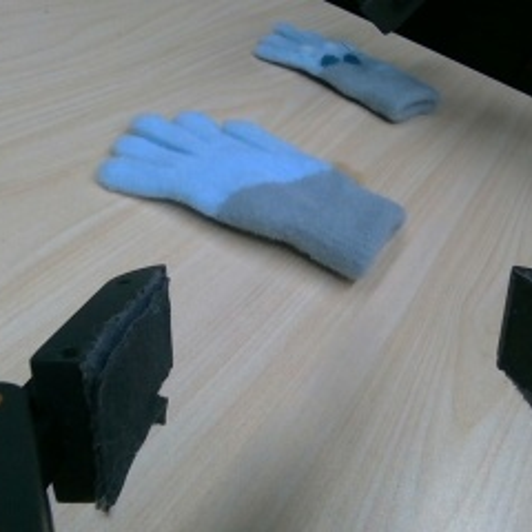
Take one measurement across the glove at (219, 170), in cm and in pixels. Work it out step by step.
True span ~ 13.3 cm
Opposite edges: (124, 135), (392, 234)
Span in pixels = sqrt((392 - 124)**2 + (234 - 135)**2) = 286 px
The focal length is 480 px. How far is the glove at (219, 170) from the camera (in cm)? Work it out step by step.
Distance from the camera = focal length * true span / span in pixels = 480 * 13.3 / 286 = 22.3 cm
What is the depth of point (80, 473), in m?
0.068
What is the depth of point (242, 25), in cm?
37.0
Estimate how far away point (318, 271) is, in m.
0.201
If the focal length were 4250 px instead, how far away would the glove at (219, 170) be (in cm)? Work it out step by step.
Distance from the camera = focal length * true span / span in pixels = 4250 * 13.3 / 286 = 197.6 cm
